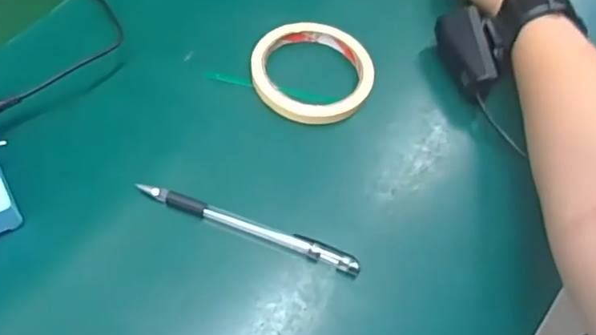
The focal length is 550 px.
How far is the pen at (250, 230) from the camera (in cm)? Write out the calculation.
Edges: (137, 185), (360, 269)
True size across the line of sight ≈ 16.2 cm
Size in the image = √((360 - 137)² + (269 - 185)²) = 238 px
Distance from the camera = focal length × true size / size in the image = 550 × 16.2 / 238 = 37.4 cm
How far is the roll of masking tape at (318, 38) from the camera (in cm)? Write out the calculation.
Edges: (250, 72), (375, 72)
True size across the line of sight ≈ 9.9 cm
Size in the image = 375 - 250 = 125 px
Distance from the camera = focal length × true size / size in the image = 550 × 9.9 / 125 = 43.6 cm
